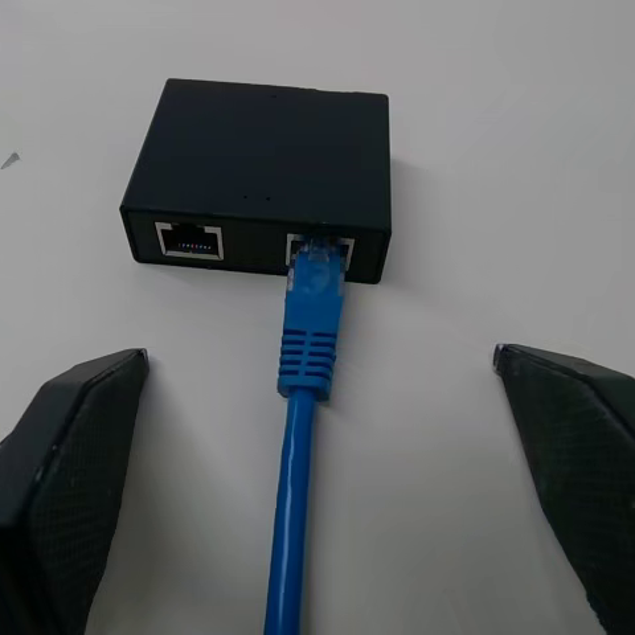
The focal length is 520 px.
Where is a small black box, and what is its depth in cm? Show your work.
Location: (248, 168)
Opposite edges: (135, 166), (389, 190)
Apparent size = √((389 - 135)² + (190 - 166)²) = 255 px
Actual size ≈ 5.4 cm
Distance from the camera = focal length · actual size / apparent size = 520 · 5.4 / 255 = 11.0 cm
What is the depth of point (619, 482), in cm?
6.5
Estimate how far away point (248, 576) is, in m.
0.086
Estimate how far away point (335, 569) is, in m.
0.087
